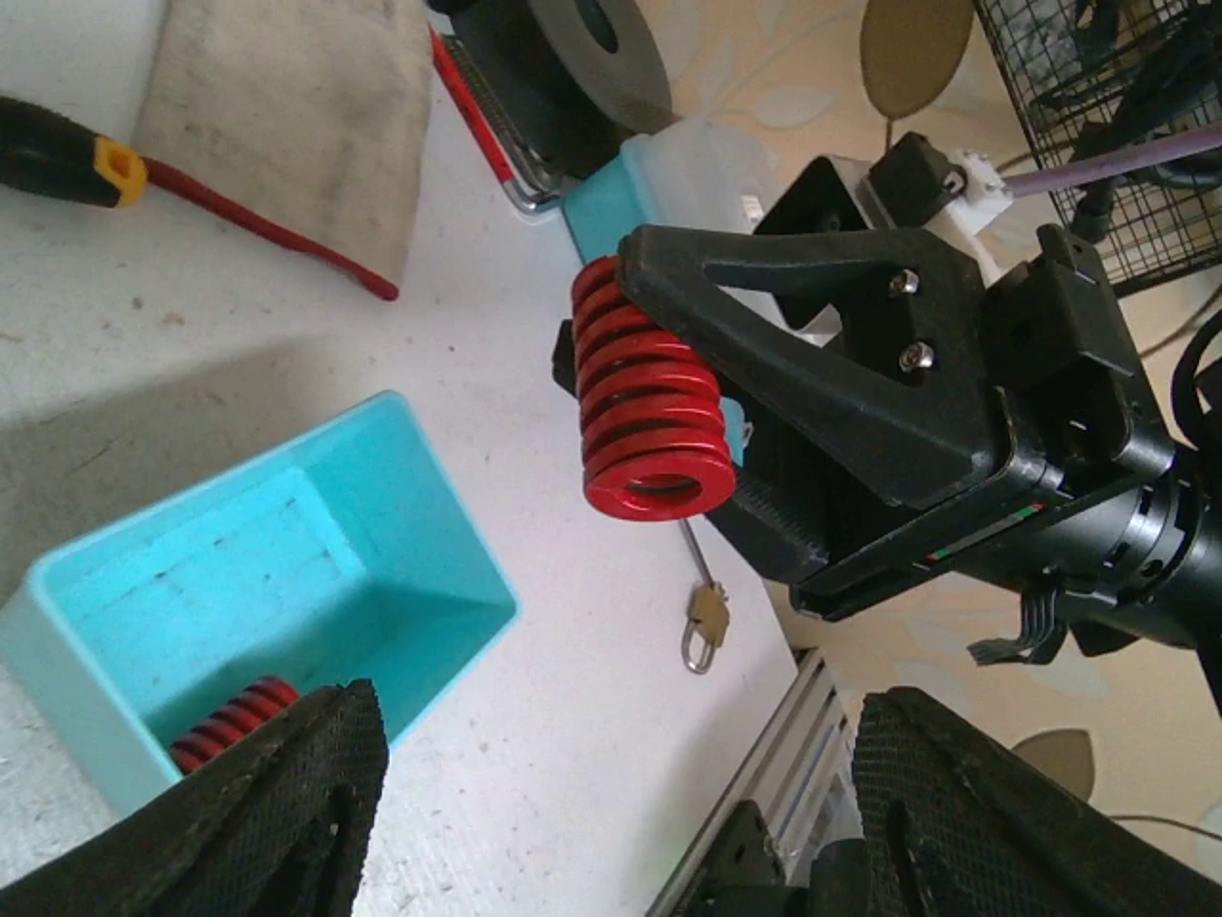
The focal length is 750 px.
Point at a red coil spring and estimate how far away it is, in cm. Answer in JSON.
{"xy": [655, 453], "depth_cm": 11.9}
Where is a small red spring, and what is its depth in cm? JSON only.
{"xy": [270, 696], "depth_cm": 26.1}
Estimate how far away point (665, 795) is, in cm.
47.1
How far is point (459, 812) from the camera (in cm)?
34.6
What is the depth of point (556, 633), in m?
0.434
